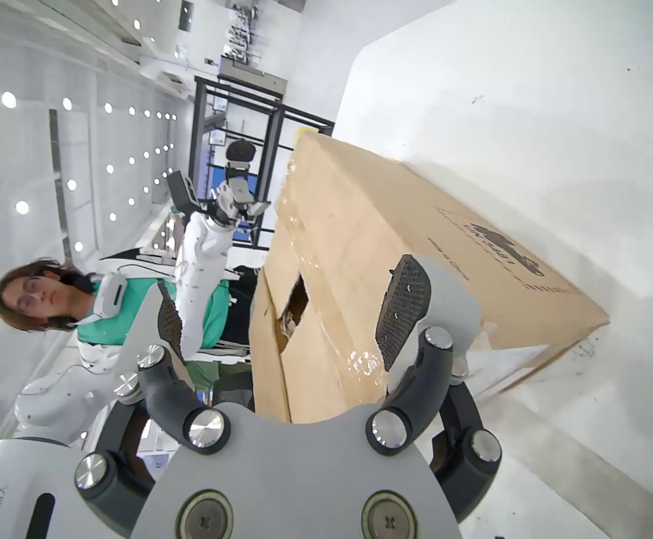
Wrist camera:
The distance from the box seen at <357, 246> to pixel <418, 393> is 10.6 cm.
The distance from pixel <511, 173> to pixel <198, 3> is 570.5 cm.
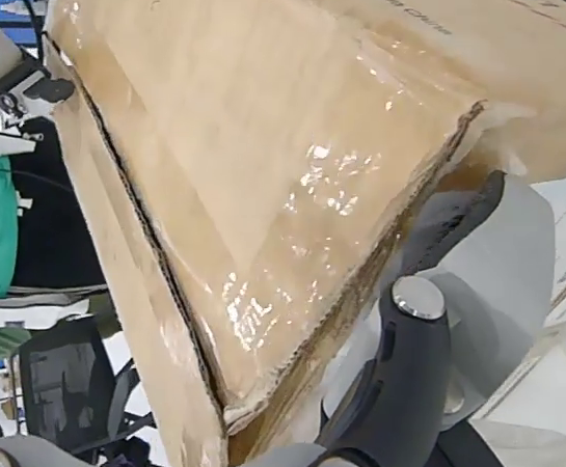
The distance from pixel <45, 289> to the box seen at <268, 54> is 85.9 cm.
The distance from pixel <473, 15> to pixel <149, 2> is 12.4 cm.
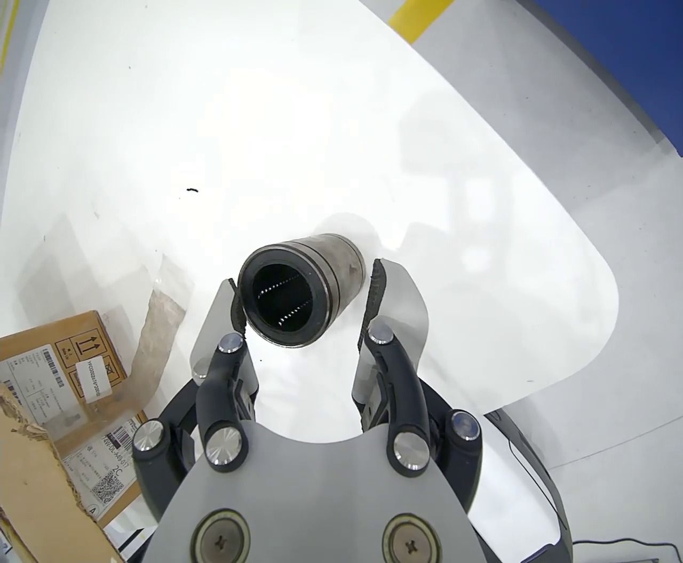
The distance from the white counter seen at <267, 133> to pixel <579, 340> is 23.5 cm.
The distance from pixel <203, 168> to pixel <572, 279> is 26.3 cm.
